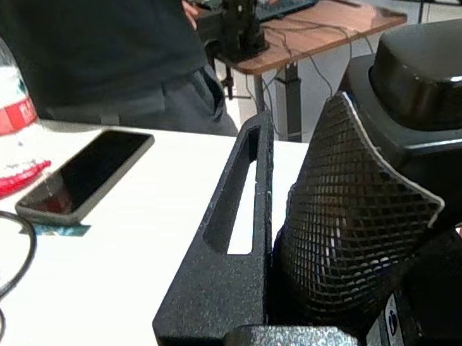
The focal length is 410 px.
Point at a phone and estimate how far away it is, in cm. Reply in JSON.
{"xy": [69, 192], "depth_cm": 43.2}
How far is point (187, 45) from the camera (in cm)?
63.4
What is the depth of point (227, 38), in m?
0.882
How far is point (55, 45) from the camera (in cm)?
55.7
